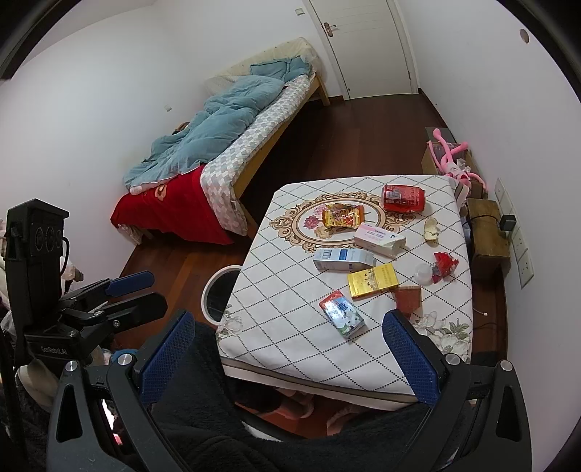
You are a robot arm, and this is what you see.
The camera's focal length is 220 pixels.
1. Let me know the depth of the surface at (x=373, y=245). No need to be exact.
Approximately 46cm.
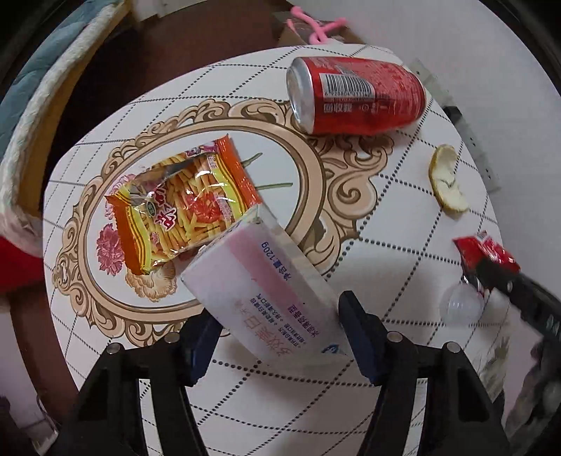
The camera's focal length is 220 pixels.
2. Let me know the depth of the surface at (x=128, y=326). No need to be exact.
Approximately 14cm.
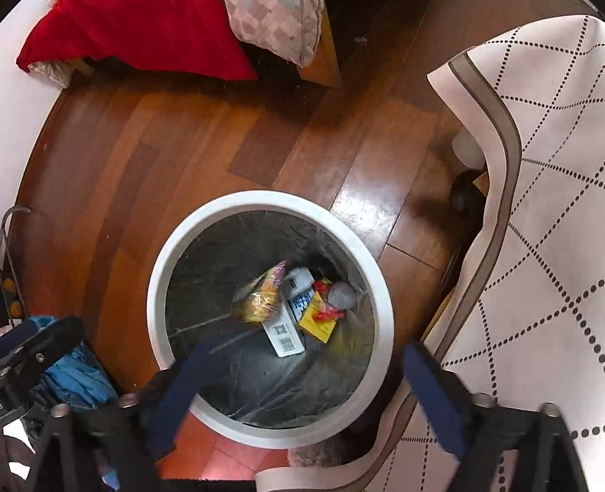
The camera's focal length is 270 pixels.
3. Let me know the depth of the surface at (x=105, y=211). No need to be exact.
Approximately 64cm.
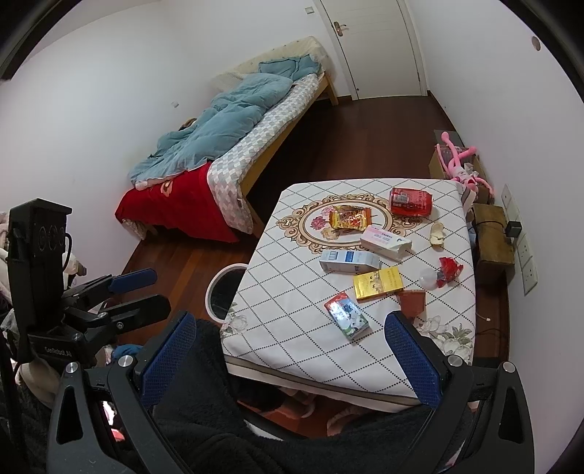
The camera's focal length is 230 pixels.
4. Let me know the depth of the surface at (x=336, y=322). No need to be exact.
Approximately 41cm.
